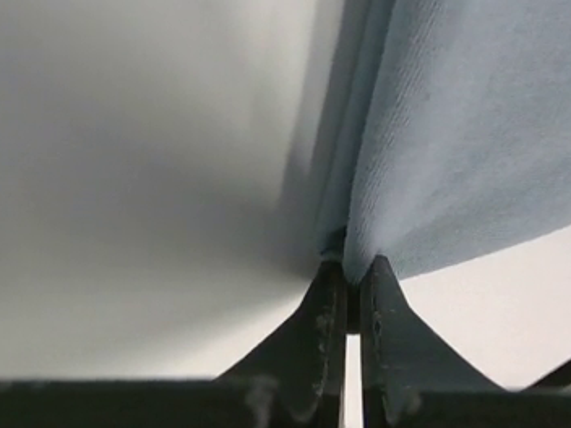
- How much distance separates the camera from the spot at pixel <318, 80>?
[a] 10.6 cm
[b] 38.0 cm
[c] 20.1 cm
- a
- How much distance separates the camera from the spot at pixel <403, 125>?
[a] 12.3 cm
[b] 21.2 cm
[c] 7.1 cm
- a
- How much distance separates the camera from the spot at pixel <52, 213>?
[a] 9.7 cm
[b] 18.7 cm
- a
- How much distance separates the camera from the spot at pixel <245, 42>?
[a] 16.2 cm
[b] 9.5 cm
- b
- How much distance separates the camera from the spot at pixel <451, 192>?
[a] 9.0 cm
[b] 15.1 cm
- b
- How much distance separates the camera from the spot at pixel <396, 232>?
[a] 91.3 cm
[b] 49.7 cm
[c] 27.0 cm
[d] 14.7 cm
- d
